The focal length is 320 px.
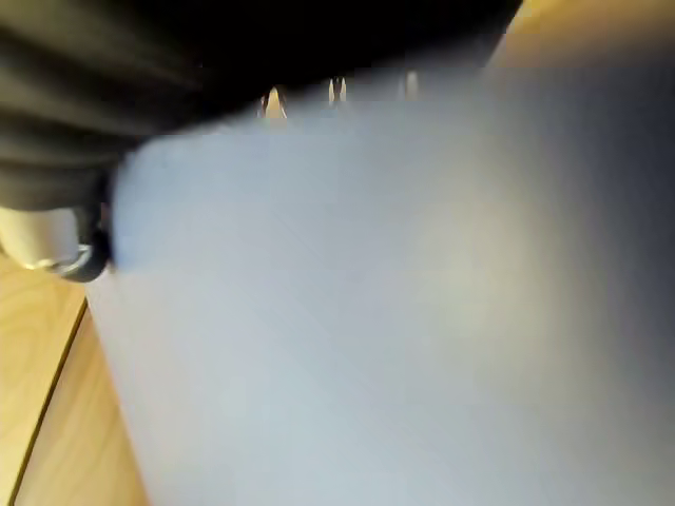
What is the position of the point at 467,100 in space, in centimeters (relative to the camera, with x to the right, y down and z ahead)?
(2.1, -2.5, 4.8)

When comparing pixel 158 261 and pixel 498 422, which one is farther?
pixel 158 261

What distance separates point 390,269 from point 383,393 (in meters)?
0.029

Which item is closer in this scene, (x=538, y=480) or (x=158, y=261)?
(x=538, y=480)

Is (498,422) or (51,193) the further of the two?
(51,193)

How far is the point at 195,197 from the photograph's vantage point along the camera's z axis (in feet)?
0.264

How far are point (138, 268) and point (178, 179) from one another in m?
0.054

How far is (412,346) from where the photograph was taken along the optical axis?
6.6 centimetres

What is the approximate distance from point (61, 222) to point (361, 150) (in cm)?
10.6

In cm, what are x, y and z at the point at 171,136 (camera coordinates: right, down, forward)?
(-3.7, -3.1, 7.6)

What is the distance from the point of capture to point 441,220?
0.054 metres

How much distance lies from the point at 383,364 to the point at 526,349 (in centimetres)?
2.8

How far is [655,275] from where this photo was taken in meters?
0.048

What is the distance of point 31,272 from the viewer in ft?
0.750

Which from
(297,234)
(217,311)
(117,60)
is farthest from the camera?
(217,311)

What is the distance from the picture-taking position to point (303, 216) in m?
0.064

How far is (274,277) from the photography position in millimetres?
75

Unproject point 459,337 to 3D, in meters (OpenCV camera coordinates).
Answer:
(0.025, 0.014, 0.061)

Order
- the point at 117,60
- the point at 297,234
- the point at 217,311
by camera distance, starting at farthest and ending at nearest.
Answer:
the point at 217,311
the point at 297,234
the point at 117,60

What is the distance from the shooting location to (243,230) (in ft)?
0.243

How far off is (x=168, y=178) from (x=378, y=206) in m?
0.065

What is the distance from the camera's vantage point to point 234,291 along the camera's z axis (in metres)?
0.083

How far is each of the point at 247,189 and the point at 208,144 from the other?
0.050 ft
